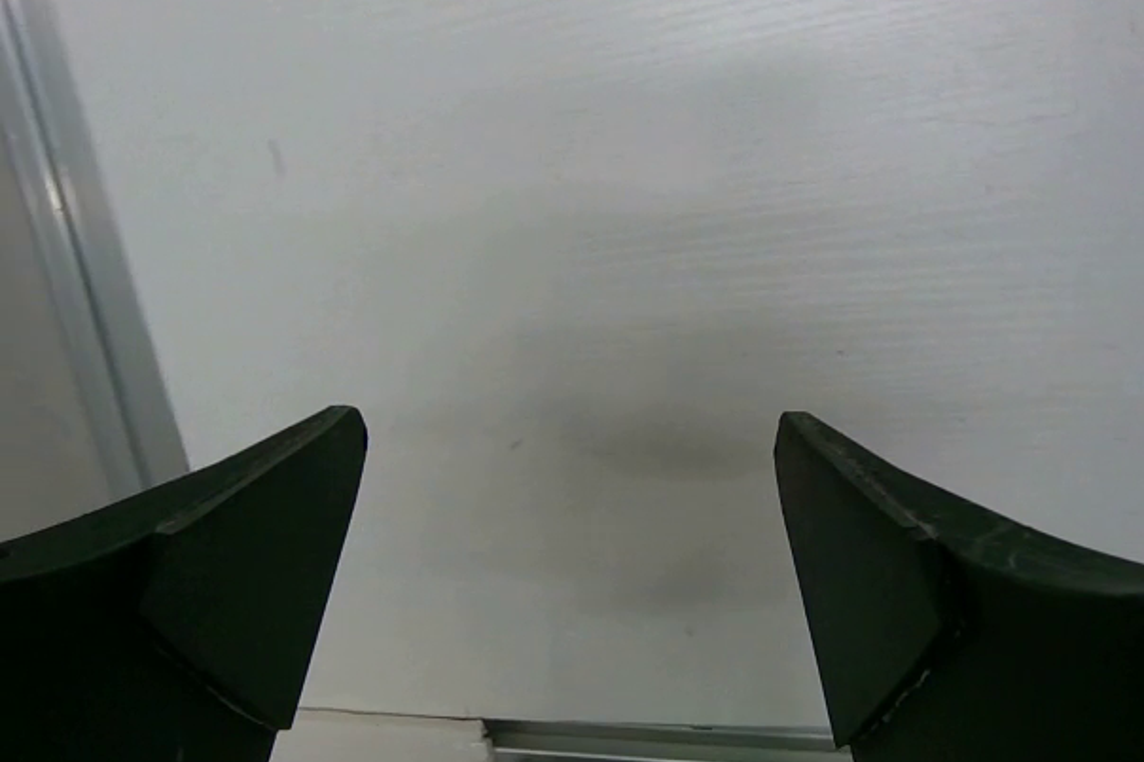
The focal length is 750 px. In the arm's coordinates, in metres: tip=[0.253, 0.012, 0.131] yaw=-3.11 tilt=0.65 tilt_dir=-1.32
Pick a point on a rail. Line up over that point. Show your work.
Rail: at (86, 317)
Going straight down, the gripper lands at: (636, 304)
Offset right in the picture ≈ -0.264 m
Offset up in the picture ≈ -0.021 m
Picture right, in the arm's axes = (cos(yaw), sin(yaw)) = (cos(-3.11), sin(-3.11)) = (-1.000, -0.032)
Picture up, in the arm's axes = (-sin(yaw), cos(yaw)) = (0.032, -1.000)
Move = offset right × picture right + offset up × picture up = -0.264 × (-1.000, -0.032) + (-0.021) × (0.032, -1.000) = (0.263, 0.029) m
Goal = tip + move = (0.253, 0.012) + (0.263, 0.029) = (0.516, 0.041) m
Distance to move = √(0.263² + 0.029²) = 0.265 m
Lined up to begin with (within 0.02 m)? 0.265 ≥ 0.02, so no
